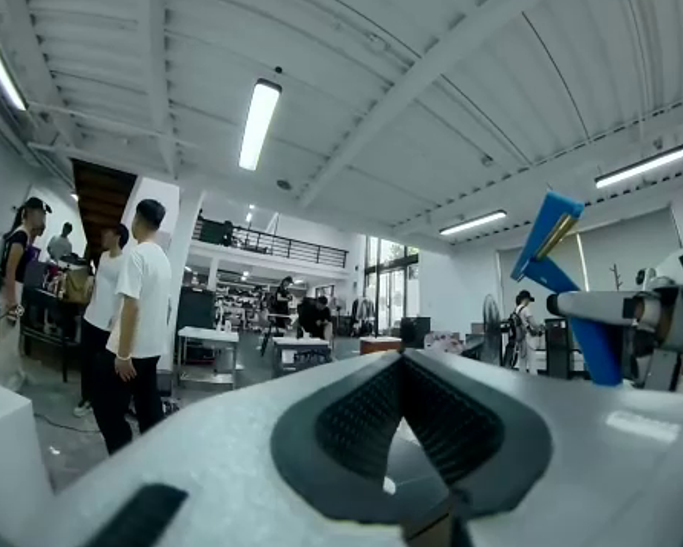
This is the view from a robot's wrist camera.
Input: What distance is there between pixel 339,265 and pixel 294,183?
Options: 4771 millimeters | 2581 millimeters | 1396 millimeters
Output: 2581 millimeters
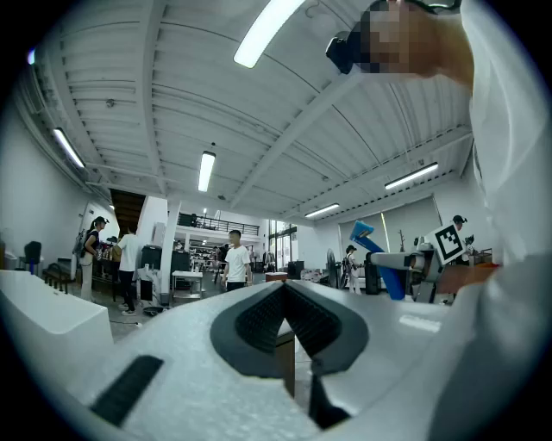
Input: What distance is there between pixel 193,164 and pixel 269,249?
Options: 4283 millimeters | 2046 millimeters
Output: 4283 millimeters
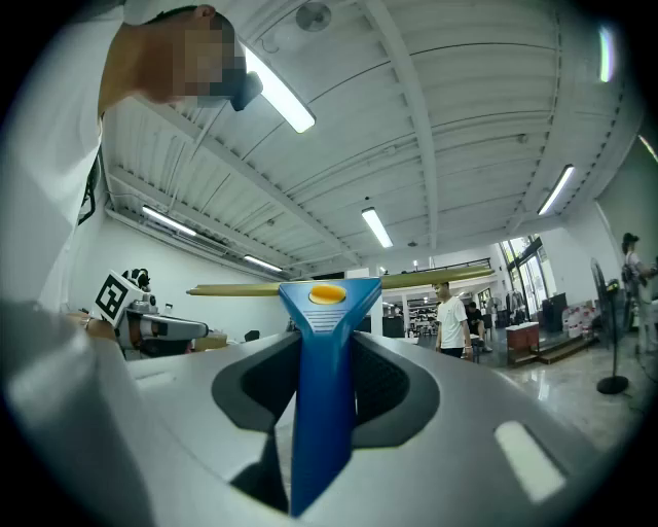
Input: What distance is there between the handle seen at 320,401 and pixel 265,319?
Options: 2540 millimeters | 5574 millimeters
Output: 5574 millimeters
